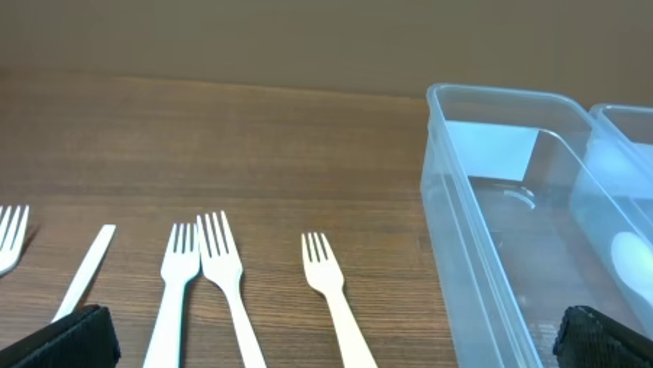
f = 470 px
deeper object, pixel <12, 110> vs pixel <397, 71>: Pixel <397, 71>.
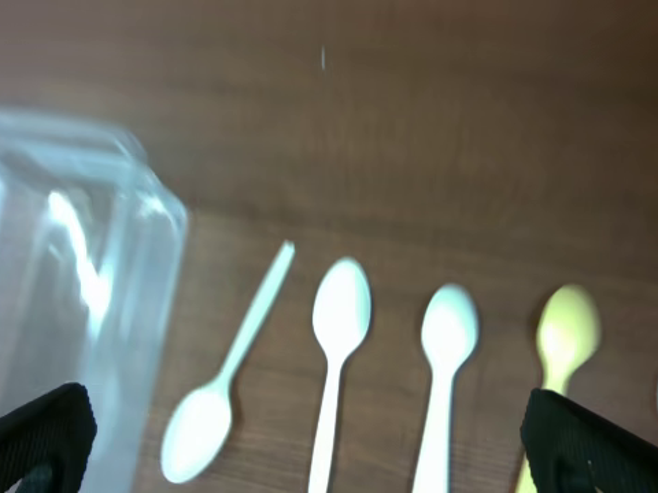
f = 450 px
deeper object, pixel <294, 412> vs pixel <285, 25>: Pixel <285, 25>.
